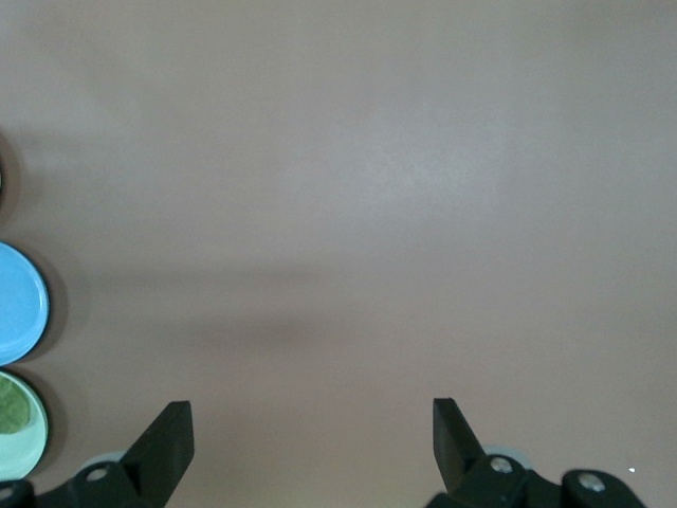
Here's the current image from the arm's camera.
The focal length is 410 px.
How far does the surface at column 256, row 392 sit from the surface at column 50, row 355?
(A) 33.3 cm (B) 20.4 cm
A
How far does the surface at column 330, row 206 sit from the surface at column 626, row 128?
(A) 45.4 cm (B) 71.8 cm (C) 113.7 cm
A
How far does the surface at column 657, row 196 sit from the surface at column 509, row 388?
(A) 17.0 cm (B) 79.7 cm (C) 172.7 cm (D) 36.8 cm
D
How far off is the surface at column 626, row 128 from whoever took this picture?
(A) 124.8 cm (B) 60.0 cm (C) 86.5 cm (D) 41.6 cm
B
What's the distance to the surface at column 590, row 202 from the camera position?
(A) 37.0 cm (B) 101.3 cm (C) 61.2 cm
C
